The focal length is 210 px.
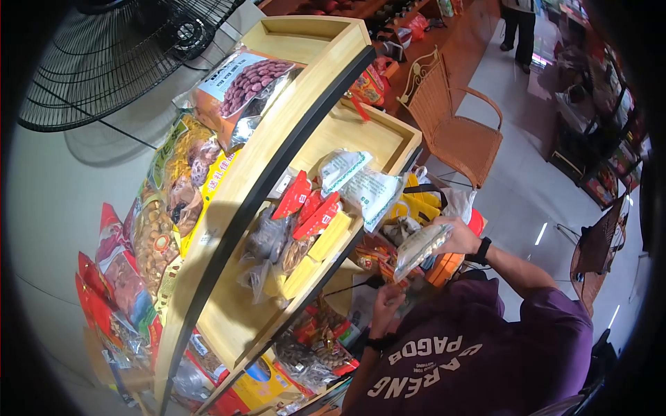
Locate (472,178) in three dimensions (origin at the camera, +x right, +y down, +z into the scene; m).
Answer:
(0.736, -0.132, 0.931)

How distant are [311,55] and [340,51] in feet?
0.318

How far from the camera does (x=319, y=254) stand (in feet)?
1.849

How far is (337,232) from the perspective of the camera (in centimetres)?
56.2

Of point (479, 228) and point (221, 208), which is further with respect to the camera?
point (479, 228)

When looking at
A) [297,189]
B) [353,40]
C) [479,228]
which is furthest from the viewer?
[479,228]

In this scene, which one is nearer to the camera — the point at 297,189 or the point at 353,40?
the point at 353,40

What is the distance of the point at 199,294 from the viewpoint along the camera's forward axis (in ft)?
1.167

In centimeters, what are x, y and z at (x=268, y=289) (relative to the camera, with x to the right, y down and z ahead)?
(-19.0, 25.6, 58.6)

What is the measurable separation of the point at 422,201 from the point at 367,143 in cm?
27.3

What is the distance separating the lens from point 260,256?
2.064 ft

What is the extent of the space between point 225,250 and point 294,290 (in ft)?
0.998

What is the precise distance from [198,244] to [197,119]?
9.16 inches

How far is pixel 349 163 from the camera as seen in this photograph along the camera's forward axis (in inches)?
20.08

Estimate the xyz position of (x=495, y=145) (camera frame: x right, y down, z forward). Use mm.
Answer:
(1033, -371, 1009)

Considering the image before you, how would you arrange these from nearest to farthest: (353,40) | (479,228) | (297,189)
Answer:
(353,40), (297,189), (479,228)

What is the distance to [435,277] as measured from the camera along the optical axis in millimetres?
712

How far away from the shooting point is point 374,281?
92.8cm

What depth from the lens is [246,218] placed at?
0.337 metres

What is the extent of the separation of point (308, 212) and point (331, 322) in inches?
27.26

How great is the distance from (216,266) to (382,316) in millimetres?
444

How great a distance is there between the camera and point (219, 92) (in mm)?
276
